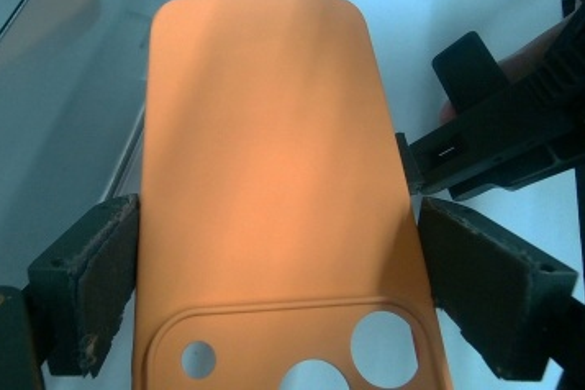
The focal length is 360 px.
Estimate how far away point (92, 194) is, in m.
0.168
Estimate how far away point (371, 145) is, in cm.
9.3
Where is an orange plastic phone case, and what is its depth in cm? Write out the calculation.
Pixel: (279, 248)
Edge pixels: (141, 193), (407, 193)
Apparent span = 407 − 141 = 266 px
Physical span ≈ 6.6 cm
Distance from the camera = focal length × physical span ÷ apparent span = 360 × 6.6 ÷ 266 = 8.9 cm
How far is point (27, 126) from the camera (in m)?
0.177
